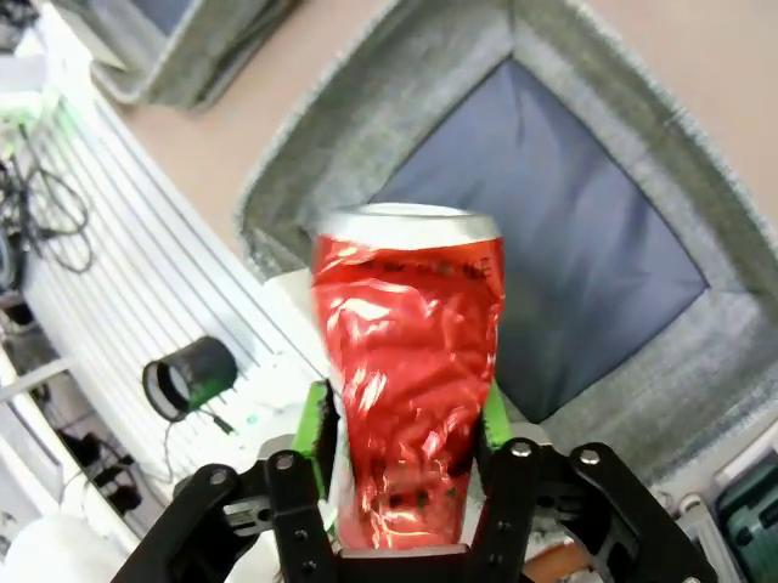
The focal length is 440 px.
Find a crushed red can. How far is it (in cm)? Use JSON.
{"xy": [409, 288], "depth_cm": 11.2}
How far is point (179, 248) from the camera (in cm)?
54.3
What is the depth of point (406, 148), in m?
0.28
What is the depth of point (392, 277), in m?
0.11
